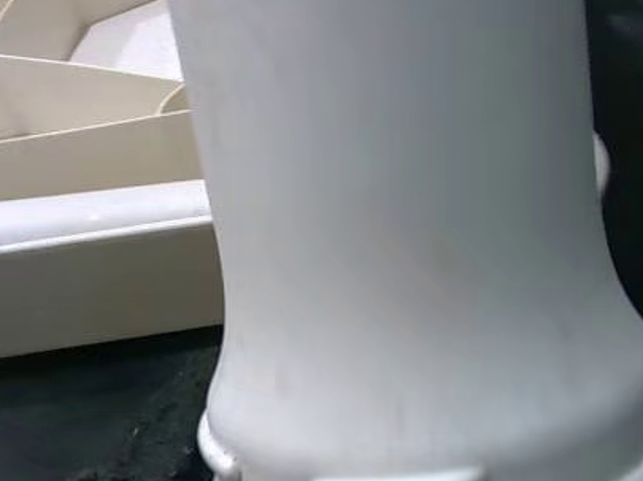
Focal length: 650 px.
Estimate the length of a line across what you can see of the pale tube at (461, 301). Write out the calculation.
Physical size ≈ 3.9 cm
Edge pixels: (227, 320), (620, 289)
Size in the image = √((620 - 227)² + (320 - 289)²) = 394 px
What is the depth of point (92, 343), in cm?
16.6
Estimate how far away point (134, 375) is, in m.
0.158
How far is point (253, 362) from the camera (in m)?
0.061
